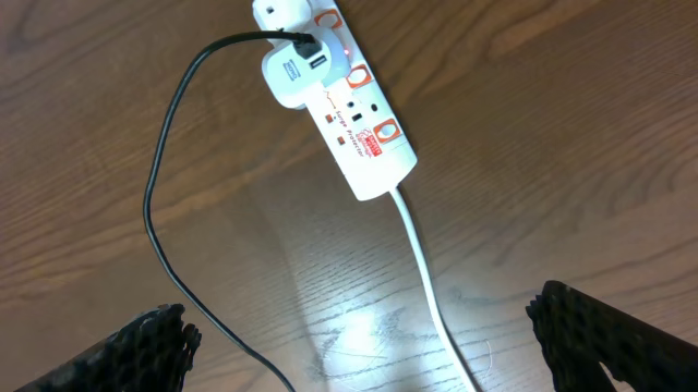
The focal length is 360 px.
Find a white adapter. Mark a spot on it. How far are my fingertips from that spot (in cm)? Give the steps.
Where the fingertips would meet: pixel (344, 324), depth ~ 9.5 cm
White adapter: pixel (325, 83), depth ~ 28.7 cm
Ahead = object depth - fingertip depth = 28.7 - 9.5 = 19.2 cm
Right of the fingertips ~ -1.6 cm
Down from the fingertips ~ -12.5 cm
Total distance = sqrt(ahead**2 + right**2 + down**2) = sqrt(19.2**2 + (-1.6)**2 + (-12.5)**2) = 23.0 cm
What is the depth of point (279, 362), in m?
0.386
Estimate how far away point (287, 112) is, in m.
0.347
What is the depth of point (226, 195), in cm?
36.4
